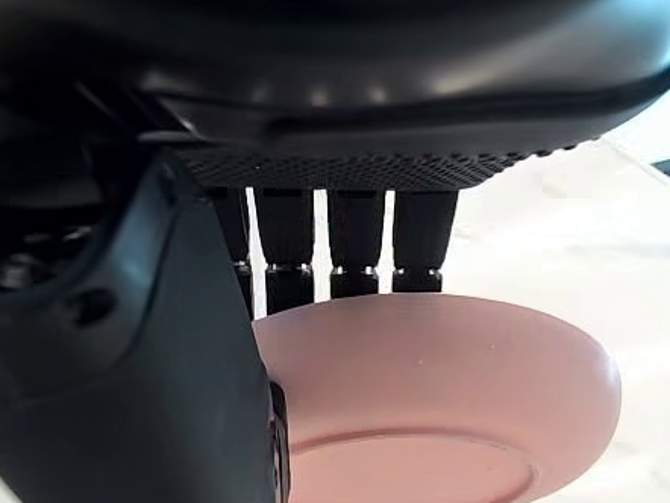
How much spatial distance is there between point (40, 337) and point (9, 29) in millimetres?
32

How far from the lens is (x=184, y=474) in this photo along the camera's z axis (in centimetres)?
6.7

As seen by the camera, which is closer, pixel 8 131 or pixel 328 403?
pixel 8 131

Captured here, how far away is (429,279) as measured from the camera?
0.131m

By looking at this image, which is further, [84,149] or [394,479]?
[394,479]

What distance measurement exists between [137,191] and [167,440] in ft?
0.111

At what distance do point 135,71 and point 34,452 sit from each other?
0.048 metres

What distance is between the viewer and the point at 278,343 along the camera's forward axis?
11.7cm

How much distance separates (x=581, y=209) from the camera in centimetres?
63.5

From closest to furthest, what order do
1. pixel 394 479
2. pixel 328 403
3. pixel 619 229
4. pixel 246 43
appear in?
pixel 246 43
pixel 328 403
pixel 394 479
pixel 619 229

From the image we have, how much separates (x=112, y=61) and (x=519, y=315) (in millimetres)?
106

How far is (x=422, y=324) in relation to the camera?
11.6cm

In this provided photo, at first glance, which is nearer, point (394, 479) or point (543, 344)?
point (543, 344)

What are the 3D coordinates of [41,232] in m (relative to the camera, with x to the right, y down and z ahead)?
(-0.035, -0.002, 0.055)

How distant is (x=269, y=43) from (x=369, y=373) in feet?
0.279

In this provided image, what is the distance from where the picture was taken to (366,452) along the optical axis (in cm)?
12.1

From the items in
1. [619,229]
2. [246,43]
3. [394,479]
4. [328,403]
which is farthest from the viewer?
[619,229]

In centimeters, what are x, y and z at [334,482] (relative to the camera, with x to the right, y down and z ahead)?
(0.0, 7.1, 13.8)

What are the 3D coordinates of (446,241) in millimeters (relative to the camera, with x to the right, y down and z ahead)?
(31, -3, 127)

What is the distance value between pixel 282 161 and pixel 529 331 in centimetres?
7.9

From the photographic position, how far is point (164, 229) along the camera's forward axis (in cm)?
5.9

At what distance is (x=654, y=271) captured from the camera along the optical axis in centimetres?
54.1

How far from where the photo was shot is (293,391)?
11.4 cm
